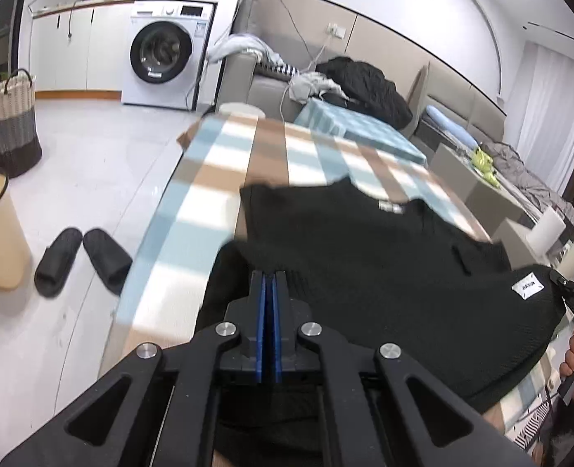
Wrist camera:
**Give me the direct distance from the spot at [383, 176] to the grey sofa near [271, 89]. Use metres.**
1.38 metres or so.

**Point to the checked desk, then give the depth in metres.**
[209, 184], 0.35 metres

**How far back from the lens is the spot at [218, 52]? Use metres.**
Its depth is about 1.38 metres.

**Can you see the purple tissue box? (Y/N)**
N

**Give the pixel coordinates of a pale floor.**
[102, 168]

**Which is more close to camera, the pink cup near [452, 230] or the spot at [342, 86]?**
I can't see the pink cup here.

